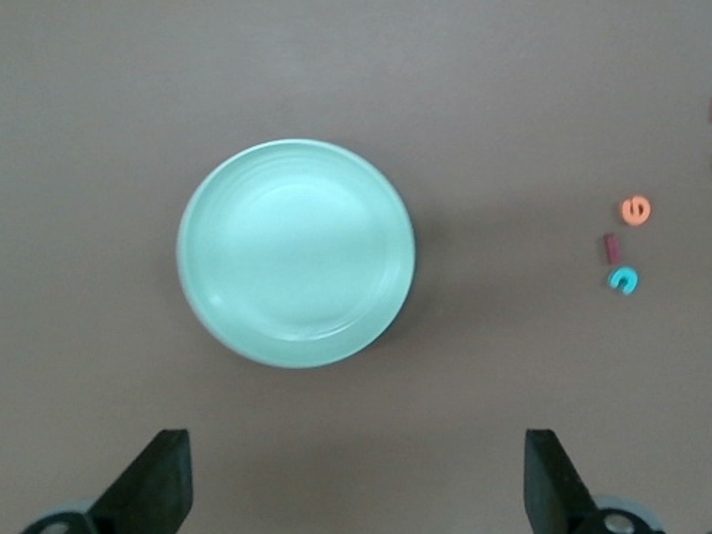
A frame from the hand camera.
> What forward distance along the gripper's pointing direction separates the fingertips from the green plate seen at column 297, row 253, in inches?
It's 13.4 in.
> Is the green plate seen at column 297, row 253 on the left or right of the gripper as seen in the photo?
That's left.
